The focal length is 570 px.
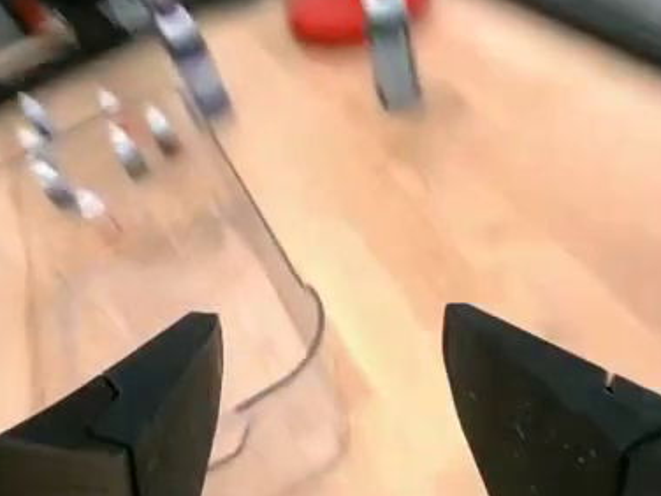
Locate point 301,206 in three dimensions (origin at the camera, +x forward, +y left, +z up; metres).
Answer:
(0.427, 0.023, 0.031)

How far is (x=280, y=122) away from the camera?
0.503 meters

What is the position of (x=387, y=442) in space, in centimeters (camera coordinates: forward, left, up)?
(30.4, -2.9, -10.2)

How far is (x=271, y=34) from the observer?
60.7 centimetres

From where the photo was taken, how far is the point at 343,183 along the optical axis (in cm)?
43.1

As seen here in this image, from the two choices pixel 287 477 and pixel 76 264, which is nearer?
pixel 287 477

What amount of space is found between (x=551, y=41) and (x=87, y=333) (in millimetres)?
437

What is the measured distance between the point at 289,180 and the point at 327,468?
22.7 centimetres

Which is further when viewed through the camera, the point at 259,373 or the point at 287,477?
the point at 259,373

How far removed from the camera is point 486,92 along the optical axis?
0.458 meters

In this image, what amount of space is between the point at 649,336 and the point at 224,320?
0.245 m

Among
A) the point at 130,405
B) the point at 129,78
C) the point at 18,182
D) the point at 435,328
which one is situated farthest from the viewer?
the point at 129,78

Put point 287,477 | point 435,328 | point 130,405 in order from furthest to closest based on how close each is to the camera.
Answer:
point 435,328 > point 287,477 > point 130,405

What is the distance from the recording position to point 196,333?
3.44 inches

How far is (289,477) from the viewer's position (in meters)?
0.303

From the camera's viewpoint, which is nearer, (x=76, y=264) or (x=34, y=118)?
(x=76, y=264)

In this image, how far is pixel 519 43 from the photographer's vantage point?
0.488 meters

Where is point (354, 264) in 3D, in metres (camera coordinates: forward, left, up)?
(0.380, -0.015, -0.011)

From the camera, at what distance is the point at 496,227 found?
37.1 centimetres

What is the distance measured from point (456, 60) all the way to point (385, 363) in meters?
0.292

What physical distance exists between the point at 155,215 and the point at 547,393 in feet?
1.404

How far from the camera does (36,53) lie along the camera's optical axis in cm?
69.3

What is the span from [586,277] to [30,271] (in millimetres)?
418
